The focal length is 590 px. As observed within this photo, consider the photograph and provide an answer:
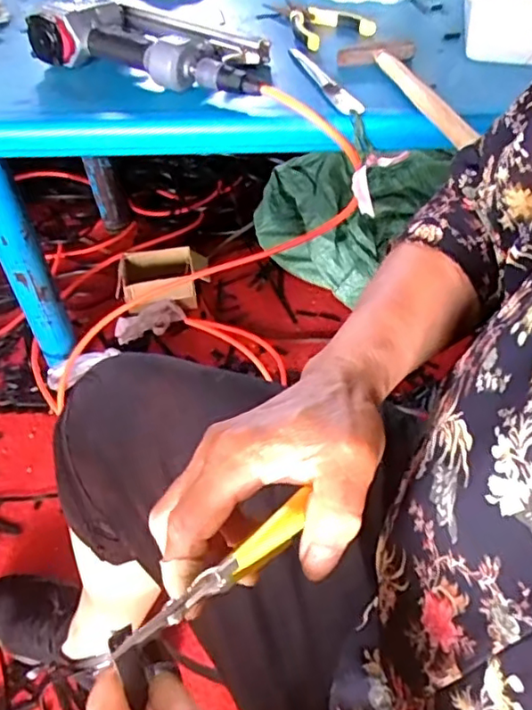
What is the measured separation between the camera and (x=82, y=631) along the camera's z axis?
0.642m

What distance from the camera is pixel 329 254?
3.607 feet

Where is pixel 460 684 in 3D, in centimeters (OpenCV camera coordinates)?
(6.9, 11.6, 22.2)

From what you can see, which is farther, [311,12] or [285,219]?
[285,219]

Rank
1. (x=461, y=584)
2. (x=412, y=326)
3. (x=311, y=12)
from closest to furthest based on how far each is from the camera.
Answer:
(x=461, y=584), (x=412, y=326), (x=311, y=12)

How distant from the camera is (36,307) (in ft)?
2.931

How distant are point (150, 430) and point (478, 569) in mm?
259

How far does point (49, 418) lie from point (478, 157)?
31.69 inches

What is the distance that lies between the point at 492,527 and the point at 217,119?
51.5 cm

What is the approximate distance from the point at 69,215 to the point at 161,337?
1.642 feet

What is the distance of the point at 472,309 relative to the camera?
348 mm

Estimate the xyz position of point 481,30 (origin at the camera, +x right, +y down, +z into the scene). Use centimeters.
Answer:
(25.0, -37.6, 66.3)

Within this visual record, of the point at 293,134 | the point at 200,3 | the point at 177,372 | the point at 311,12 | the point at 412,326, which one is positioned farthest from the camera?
the point at 200,3

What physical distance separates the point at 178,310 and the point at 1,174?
0.441 m

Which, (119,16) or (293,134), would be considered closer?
(293,134)

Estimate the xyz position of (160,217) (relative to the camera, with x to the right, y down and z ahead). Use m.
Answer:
(-0.241, -0.317, 1.332)

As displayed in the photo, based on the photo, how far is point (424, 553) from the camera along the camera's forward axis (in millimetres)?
256

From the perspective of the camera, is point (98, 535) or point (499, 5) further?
point (499, 5)

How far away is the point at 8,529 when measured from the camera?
848 millimetres

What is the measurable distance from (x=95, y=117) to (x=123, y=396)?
1.140ft

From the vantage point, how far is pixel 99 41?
66.0 cm

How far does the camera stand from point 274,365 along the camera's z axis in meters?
1.044

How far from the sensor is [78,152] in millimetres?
621
